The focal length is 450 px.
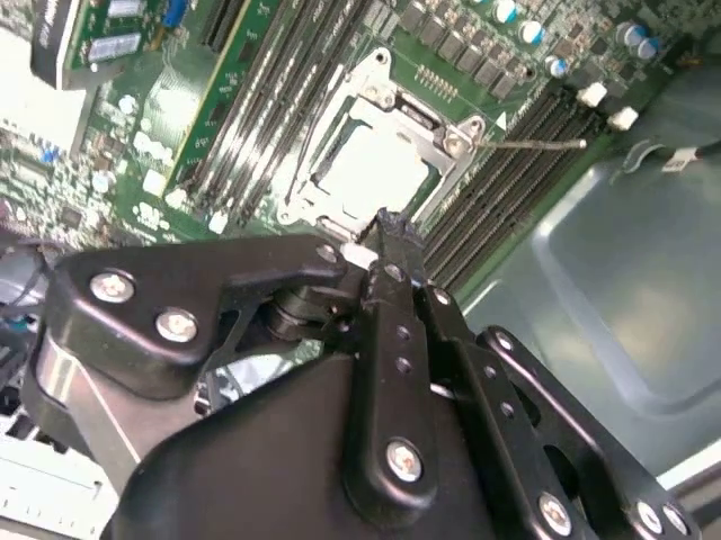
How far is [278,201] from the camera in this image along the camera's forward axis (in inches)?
9.51

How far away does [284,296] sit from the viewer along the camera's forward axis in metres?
0.105

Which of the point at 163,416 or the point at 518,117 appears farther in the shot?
the point at 518,117

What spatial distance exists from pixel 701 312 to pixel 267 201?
7.70 inches

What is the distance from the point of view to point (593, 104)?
19.4cm

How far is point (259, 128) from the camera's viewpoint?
0.716 ft

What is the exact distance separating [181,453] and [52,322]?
31 mm

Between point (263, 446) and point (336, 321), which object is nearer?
point (263, 446)

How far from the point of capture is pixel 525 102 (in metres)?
0.212

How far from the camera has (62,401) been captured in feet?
0.232

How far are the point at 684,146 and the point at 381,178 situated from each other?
13.1 centimetres

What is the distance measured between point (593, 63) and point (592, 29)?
1.4 centimetres

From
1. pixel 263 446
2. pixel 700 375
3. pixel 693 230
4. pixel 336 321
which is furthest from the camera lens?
pixel 693 230

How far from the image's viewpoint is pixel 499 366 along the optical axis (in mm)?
98

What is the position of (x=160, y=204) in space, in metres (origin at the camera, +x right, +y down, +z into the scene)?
(-0.108, -0.035, 0.244)

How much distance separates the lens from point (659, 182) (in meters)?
0.190

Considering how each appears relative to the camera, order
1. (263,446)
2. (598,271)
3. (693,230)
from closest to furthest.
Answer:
(263,446) < (693,230) < (598,271)

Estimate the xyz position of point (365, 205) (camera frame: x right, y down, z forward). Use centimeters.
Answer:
(0.4, -3.3, 23.4)

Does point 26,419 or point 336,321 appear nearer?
point 336,321

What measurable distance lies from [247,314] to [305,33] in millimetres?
152

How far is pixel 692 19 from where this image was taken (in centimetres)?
19.3

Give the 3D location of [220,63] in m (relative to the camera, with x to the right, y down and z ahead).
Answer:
(-0.054, -0.081, 0.175)

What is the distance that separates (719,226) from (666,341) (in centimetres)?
4.6
